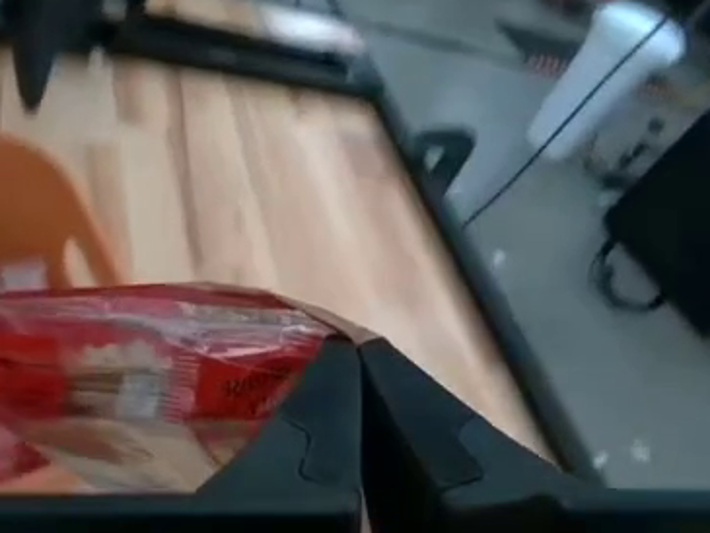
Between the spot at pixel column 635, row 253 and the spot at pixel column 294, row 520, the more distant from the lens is the spot at pixel column 635, row 253.
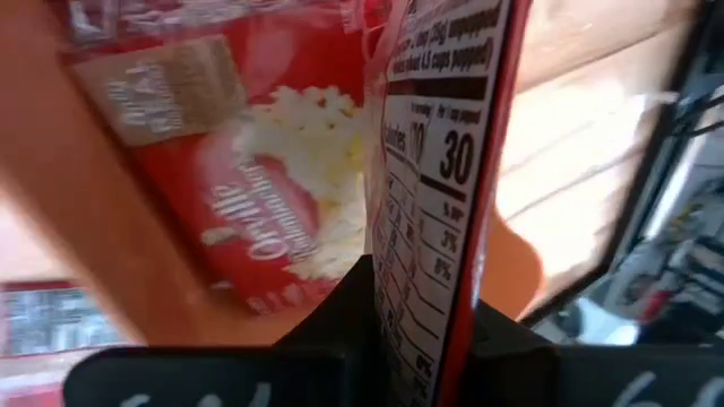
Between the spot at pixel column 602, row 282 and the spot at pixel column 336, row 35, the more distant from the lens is the spot at pixel column 602, row 282.
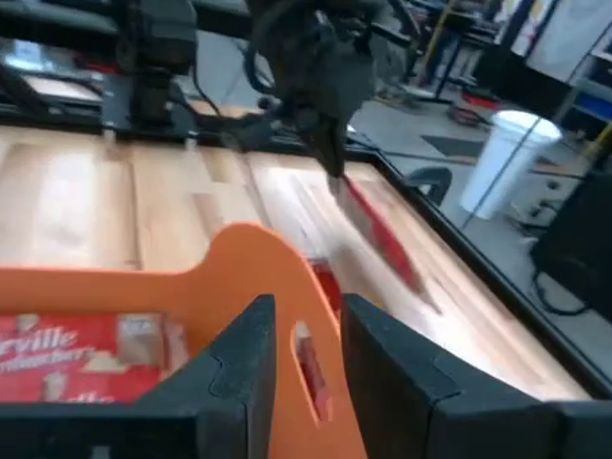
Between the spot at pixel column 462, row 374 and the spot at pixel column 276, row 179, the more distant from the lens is the spot at pixel column 276, row 179.
